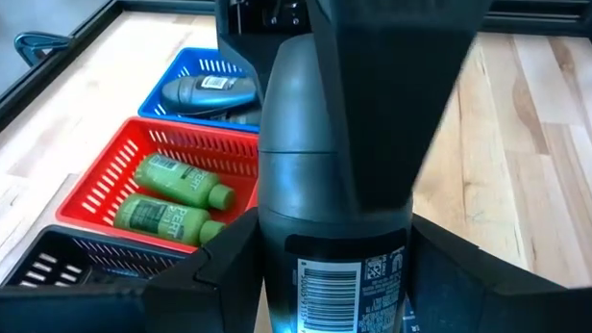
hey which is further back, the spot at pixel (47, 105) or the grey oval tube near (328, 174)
spot at pixel (47, 105)
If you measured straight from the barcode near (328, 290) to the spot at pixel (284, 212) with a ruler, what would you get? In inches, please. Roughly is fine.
1
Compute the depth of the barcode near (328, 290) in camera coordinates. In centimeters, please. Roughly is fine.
8
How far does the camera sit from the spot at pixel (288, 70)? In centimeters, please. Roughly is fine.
8
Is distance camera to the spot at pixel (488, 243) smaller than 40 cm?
Yes
